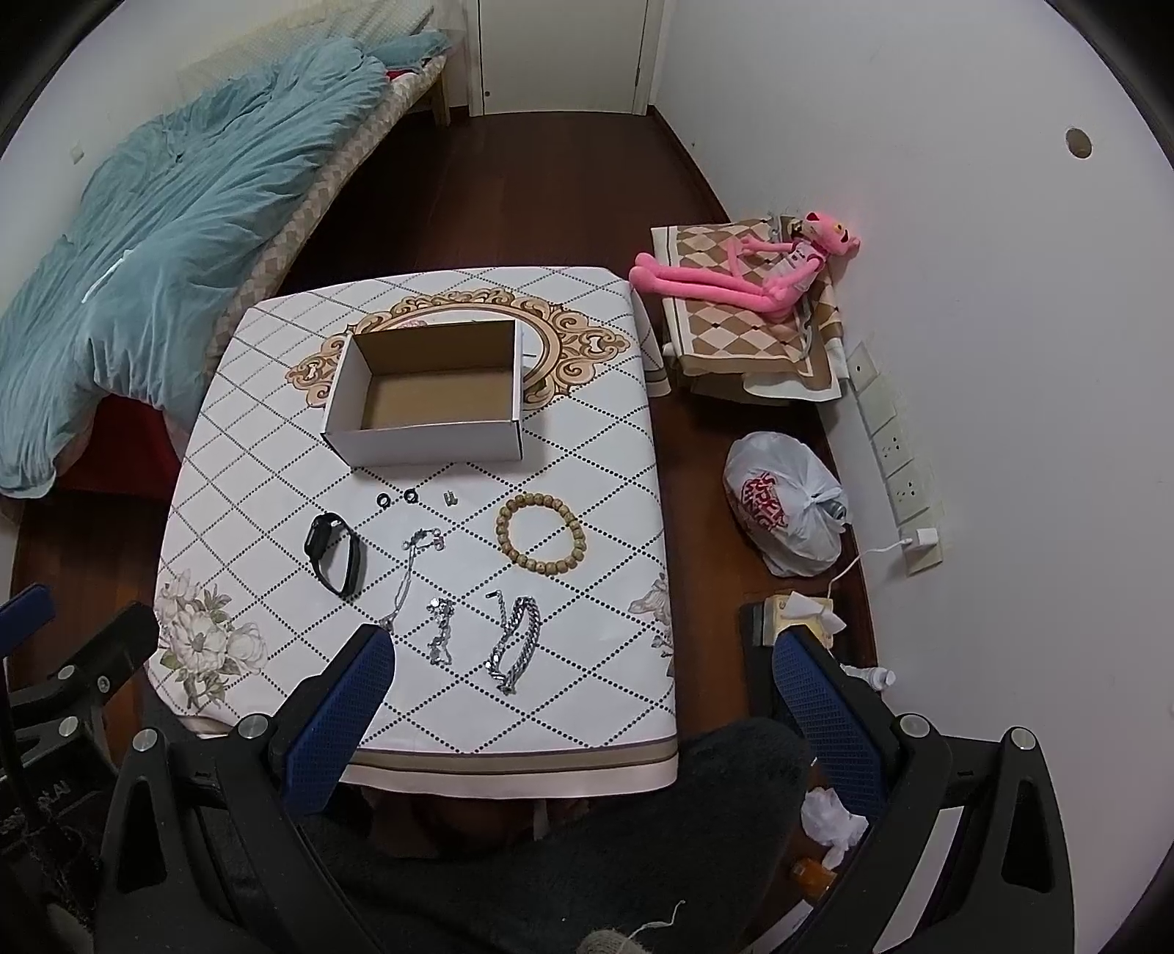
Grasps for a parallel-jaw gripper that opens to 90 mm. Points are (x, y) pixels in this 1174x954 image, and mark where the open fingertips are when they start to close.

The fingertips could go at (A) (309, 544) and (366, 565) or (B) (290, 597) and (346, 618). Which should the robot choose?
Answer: A

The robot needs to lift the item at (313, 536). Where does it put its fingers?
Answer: [[305, 532], [377, 557]]

